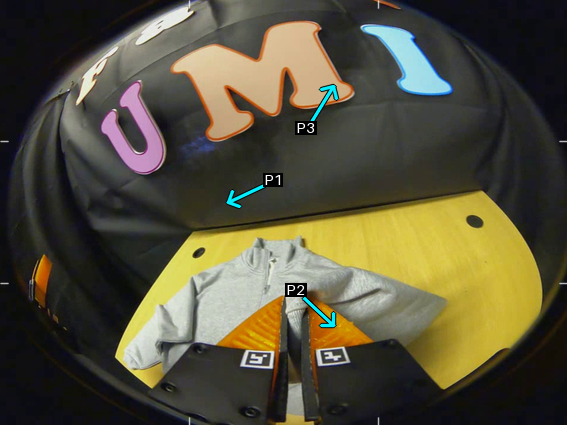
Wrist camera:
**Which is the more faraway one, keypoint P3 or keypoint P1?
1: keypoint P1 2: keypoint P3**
1

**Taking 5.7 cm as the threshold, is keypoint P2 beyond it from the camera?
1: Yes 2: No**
1

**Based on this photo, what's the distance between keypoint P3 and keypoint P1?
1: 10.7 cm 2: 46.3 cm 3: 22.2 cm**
2

